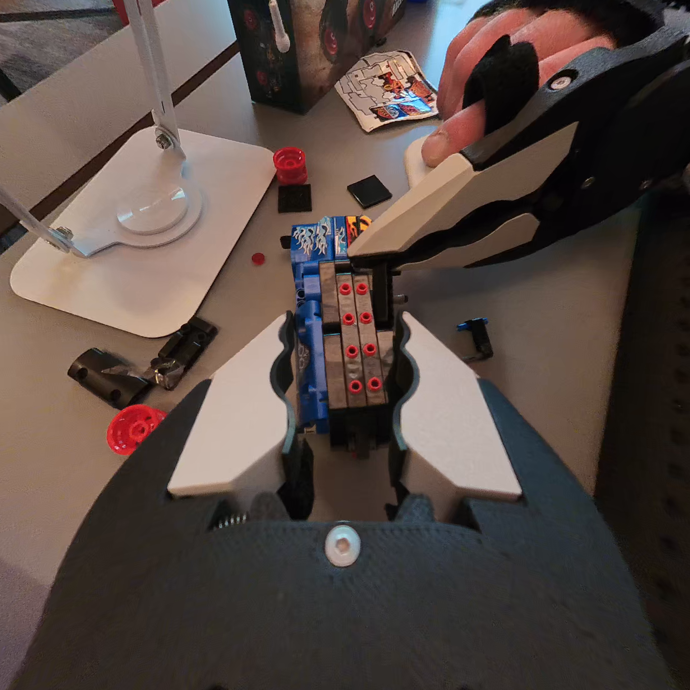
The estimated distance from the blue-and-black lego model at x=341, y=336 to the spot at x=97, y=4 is 326.6 cm.
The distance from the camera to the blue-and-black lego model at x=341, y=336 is 13.3 cm.
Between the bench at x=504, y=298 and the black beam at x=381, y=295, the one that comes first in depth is the black beam.
